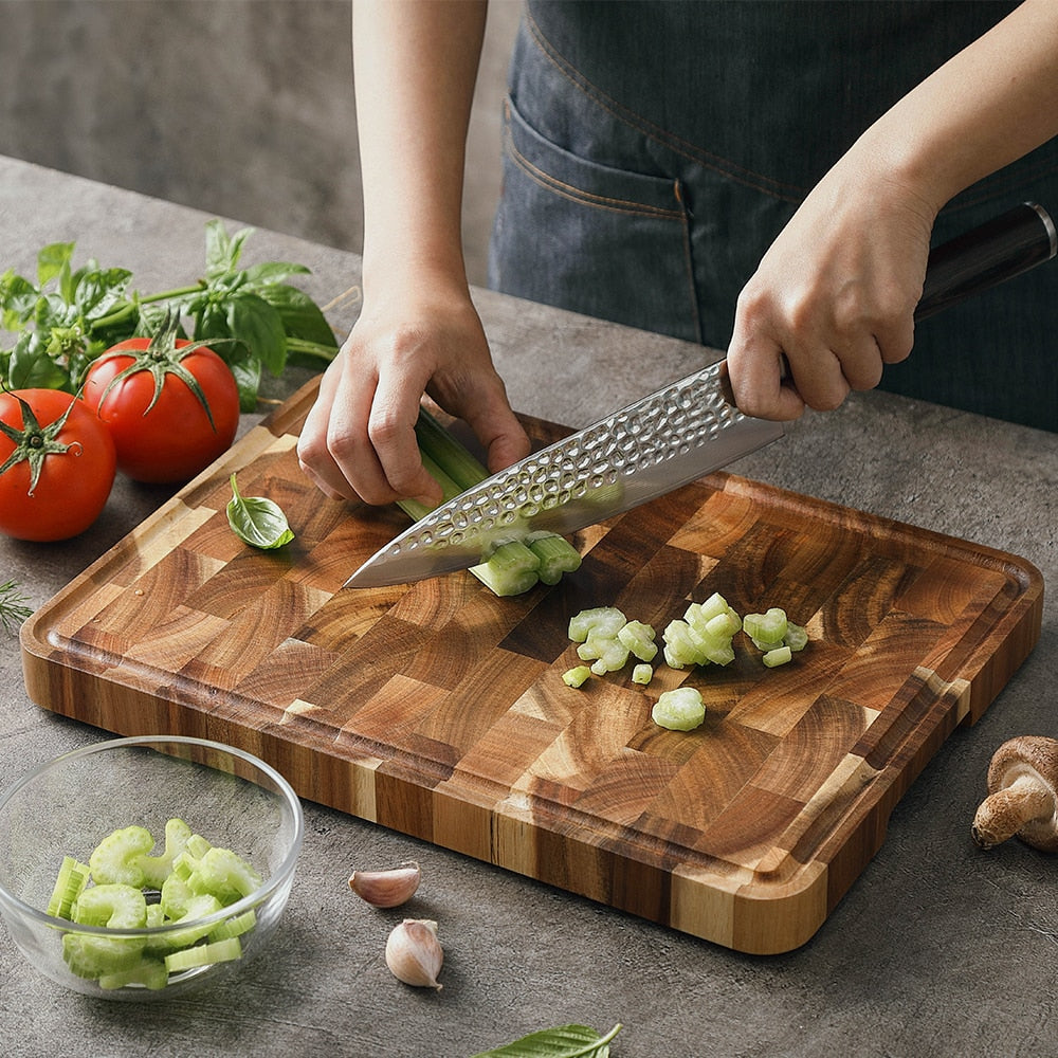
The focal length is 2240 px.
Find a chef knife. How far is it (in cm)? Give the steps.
Location: (663, 436)
Edges: (346, 584), (1050, 230)
Size in the image = √((1050 − 346)² + (584 − 230)²) = 788 px
Actual size ≈ 31.8 cm
Depth = focal length × actual size ÷ size in the image = 2240 × 31.8 ÷ 788 = 90.4 cm
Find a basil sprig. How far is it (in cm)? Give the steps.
Location: (257, 521)
Edges: (231, 498), (288, 543)
Size in the image = √((288 − 231)² + (543 − 498)²) = 73 px
Actual size ≈ 3.0 cm
Depth = focal length × actual size ÷ size in the image = 2240 × 3.0 ÷ 73 = 92.1 cm
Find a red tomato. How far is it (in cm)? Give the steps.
Location: (172, 409)
Edges: (106, 351), (217, 456)
Size in the image = √((217 − 106)² + (456 − 351)²) = 153 px
Actual size ≈ 6.6 cm
Depth = focal length × actual size ÷ size in the image = 2240 × 6.6 ÷ 153 = 96.6 cm
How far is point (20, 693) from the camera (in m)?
0.892
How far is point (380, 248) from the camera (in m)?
0.986
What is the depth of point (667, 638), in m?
0.862
